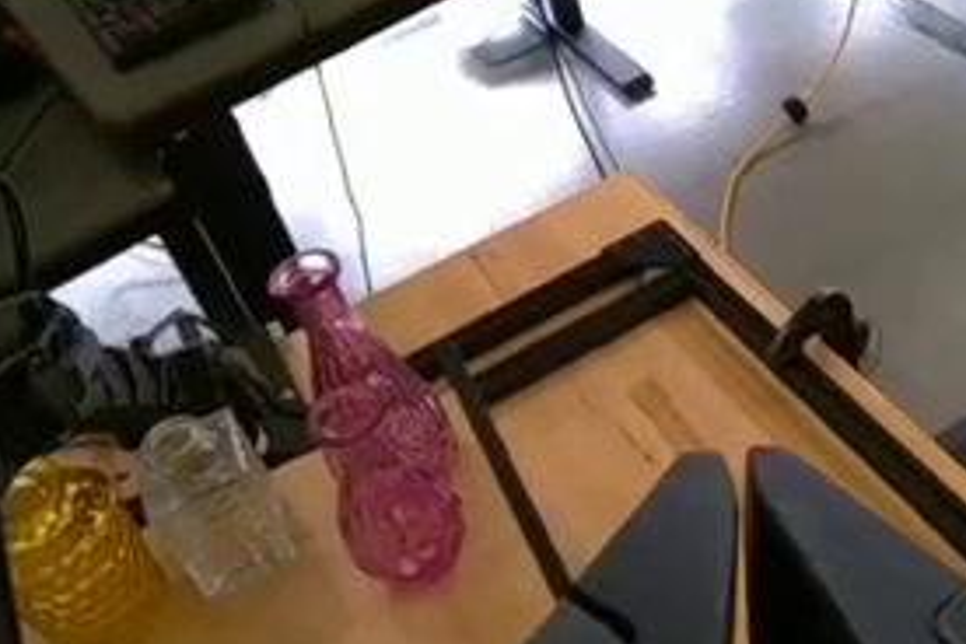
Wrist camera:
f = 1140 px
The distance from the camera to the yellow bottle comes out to 540 millimetres.
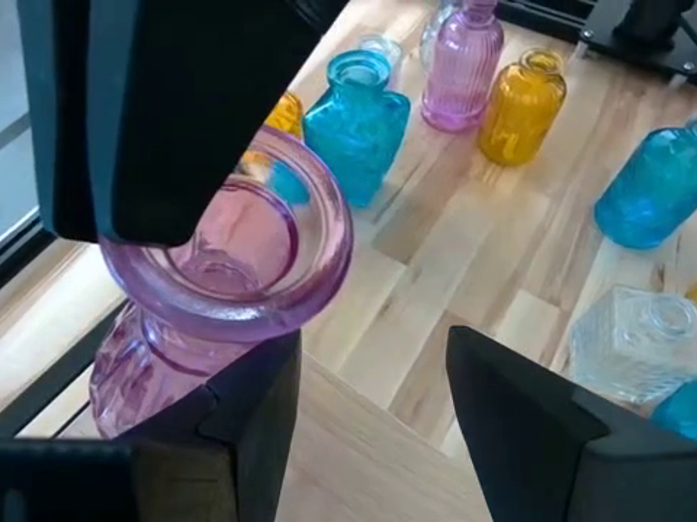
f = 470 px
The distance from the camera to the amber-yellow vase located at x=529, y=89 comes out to 403 millimetres.
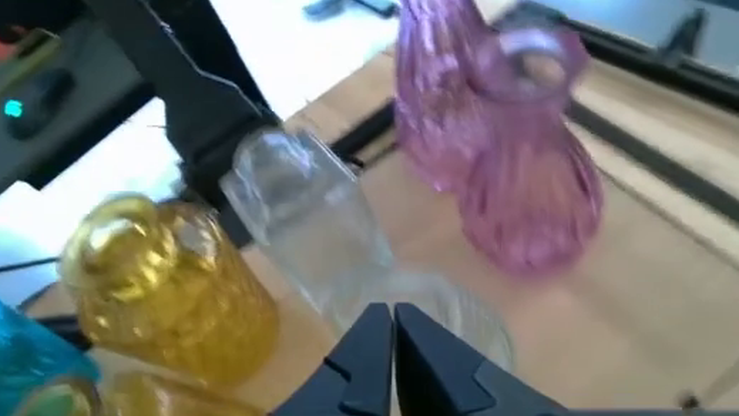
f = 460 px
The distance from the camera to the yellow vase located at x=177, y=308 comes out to 189 millimetres.
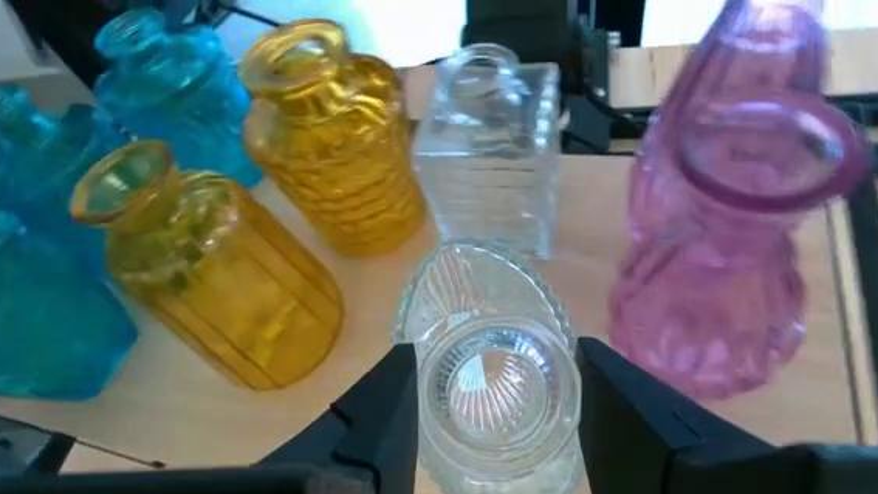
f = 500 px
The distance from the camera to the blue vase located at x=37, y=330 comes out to 219 millimetres.
